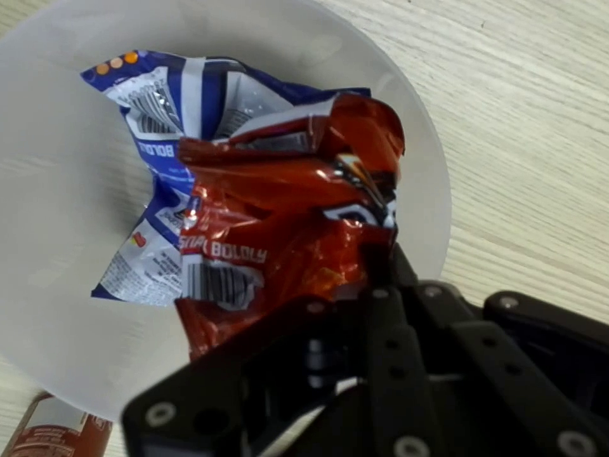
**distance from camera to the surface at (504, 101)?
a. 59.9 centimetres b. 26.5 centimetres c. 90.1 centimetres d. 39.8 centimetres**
b. 26.5 centimetres

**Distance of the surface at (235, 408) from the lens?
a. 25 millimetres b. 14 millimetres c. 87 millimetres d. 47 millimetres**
c. 87 millimetres

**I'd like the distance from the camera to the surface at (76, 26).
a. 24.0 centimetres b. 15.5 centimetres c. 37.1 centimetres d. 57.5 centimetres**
b. 15.5 centimetres

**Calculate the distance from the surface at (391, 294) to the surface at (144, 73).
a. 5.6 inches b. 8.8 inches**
a. 5.6 inches

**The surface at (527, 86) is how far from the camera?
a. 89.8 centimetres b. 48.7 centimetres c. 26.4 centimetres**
c. 26.4 centimetres

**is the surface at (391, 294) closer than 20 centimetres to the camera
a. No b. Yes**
b. Yes

